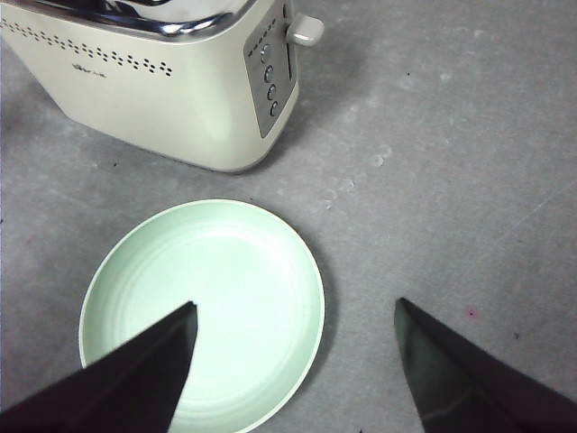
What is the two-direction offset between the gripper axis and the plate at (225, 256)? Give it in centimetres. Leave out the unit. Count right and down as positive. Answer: -6.6, 10.1
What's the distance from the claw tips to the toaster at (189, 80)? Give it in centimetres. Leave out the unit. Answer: 22.9
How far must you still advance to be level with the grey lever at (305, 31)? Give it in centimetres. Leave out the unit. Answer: 26.4
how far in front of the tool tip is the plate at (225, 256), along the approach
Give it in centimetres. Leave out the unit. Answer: 23.6
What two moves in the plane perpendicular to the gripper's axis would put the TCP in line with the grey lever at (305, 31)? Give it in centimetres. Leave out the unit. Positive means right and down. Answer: 0.7, -9.2
